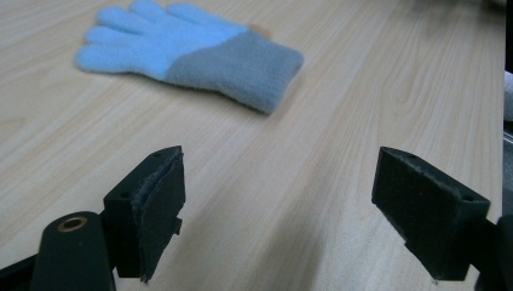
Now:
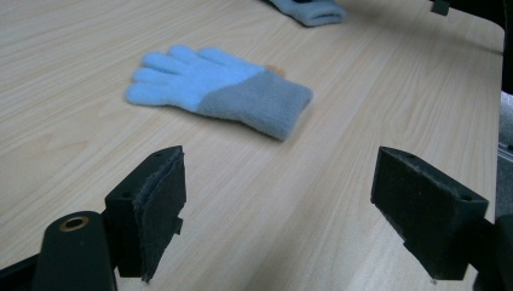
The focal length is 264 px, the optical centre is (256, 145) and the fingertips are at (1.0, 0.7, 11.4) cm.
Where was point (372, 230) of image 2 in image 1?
[371, 218]
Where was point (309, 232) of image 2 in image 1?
[301, 221]
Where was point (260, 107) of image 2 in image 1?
[242, 74]
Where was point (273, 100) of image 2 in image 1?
[258, 66]
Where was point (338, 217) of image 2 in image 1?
[334, 203]
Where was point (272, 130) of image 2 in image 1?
[257, 101]
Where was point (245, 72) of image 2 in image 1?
[223, 32]
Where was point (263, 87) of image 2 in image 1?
[245, 51]
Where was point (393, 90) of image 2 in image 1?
[393, 55]
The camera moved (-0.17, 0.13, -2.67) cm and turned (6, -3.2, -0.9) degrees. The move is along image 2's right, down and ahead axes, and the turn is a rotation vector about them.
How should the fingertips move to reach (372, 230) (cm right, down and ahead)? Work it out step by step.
Same point in image 1: (371, 218)
Lens distortion: small
Without the rotation = (371, 218) rotated by (-6, 3.2, 0.9) degrees = (392, 253)
Disparity in y = 253 - 230 = 23 px
Pixels from centre = 253 - 145 = 108 px
Depth = (focal length · move down - pixels from centre · move ahead) / disparity = (264 · 0.13 - 108 · (-2.67)) / 23 = (34.32 - (-288.36)) / 23 = 322.68 / 23 = 14.0 cm
Right of the camera = (x - centre x) · depth / focal length = (372 - 256) · 14.0 / 264 = 6.2 cm
Down from the camera = (y - centre y) · depth / focal length = (230 - 145) · 14.0 / 264 = 4.5 cm
From the fingertips = (right, down, depth) - fingertips = (6.2, 4.5, 14.0) - (1.0, 0.7, 11.4) = (5.2, 3.8, 2.6) cm
If I closed now, would that point be between the fingertips? no
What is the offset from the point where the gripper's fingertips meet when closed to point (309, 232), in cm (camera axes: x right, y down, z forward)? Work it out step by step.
Same point in image 1: (301, 221)
Lens distortion: small
Without the rotation = (301, 221) rotated by (-6, 3.2, 0.9) degrees = (317, 254)
Disparity in y = 254 - 232 = 22 px
Pixels from centre = 254 - 145 = 109 px
Depth = (focal length · move down - pixels from centre · move ahead) / disparity = (264 · 0.13 - 109 · (-2.67)) / 22 = (34.32 - (-291.03)) / 22 = 325.35 / 22 = 14.8 cm
Right of the camera = (x - centre x) · depth / focal length = (309 - 256) · 14.8 / 264 = 3.0 cm
Down from the camera = (y - centre y) · depth / focal length = (232 - 145) · 14.8 / 264 = 4.9 cm
From the fingertips = (right, down, depth) - fingertips = (3.0, 4.9, 14.8) - (1.0, 0.7, 11.4) = (2.0, 4.2, 3.4) cm
If I closed now, would that point be between the fingertips? no
